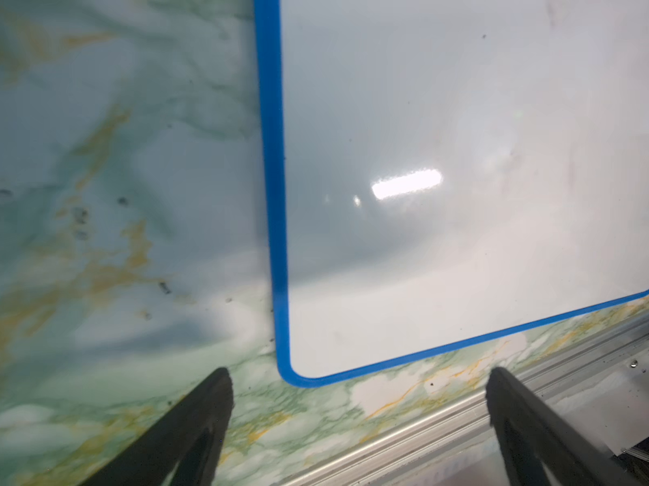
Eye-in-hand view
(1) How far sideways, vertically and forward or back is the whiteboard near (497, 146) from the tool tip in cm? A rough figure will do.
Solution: It's 6 centimeters right, 7 centimeters up and 5 centimeters forward.
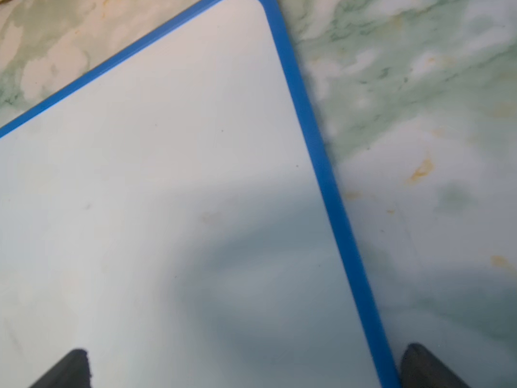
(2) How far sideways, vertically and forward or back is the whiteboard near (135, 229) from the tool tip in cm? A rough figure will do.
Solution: It's 4 centimeters left, 1 centimeter up and 6 centimeters forward.
